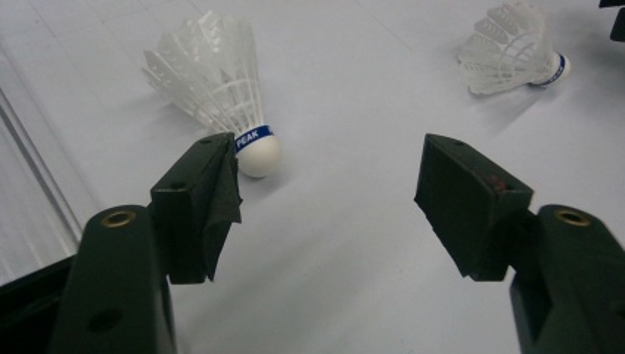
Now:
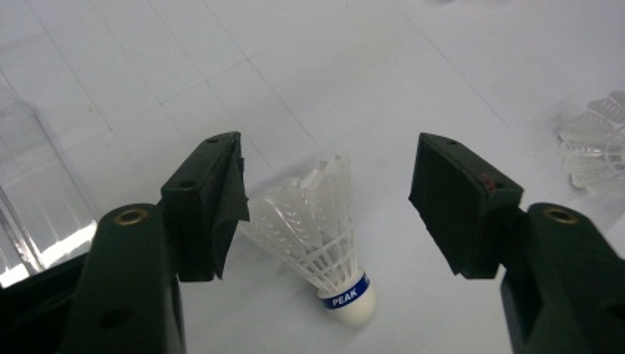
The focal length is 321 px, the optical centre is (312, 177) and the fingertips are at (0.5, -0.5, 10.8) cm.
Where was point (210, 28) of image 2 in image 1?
out of view
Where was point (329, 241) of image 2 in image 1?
[229, 80]
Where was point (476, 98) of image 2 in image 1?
[385, 30]
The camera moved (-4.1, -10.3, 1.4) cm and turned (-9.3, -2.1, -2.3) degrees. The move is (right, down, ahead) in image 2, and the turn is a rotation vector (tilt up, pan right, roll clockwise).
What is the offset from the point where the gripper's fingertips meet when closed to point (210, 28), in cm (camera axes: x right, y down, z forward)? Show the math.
Match in image 1: out of view, so can't triangulate
Estimated depth ≈ 20.9 cm
Right of the camera = (x − centre x) × depth ÷ focal length = (210 − 312) × 20.9 ÷ 321 = -6.6 cm
Down from the camera = (y − centre y) × depth ÷ focal length = (28 − 177) × 20.9 ÷ 321 = -9.7 cm
From the fingertips = (right, down, depth) − fingertips = (-6.6, -9.7, 20.9) − (0.5, -0.5, 10.8) = (-7.1, -9.2, 10.1) cm
Between the fingers? no
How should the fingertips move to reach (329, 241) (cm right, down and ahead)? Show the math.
Match in image 1: (229, 80)
Lens distortion: small
Without the rotation = (229, 80) rotated by (9.3, 2.1, 2.3) degrees = (242, 18)
Shift in y = 18 − 241 = -223 px
Pixels from centre = 18 − 177 = -159 px
Depth = (focal length × move down − pixels from centre × move ahead) ÷ shift = (321 × (-10.3) − (-159) × 1.4) ÷ (-223) = (-3306.3 − (-222.6)) ÷ (-223) = -3083.7 ÷ (-223) = 13.8 cm
Right of the camera = (x − centre x) × depth ÷ focal length = (329 − 312) × 13.8 ÷ 321 = 0.7 cm
Down from the camera = (y − centre y) × depth ÷ focal length = (241 − 177) × 13.8 ÷ 321 = 2.8 cm
From the fingertips = (right, down, depth) − fingertips = (0.7, 2.8, 13.8) − (0.5, -0.5, 10.8) = (0.2, 3.3, 3.0) cm
Between the fingers? no
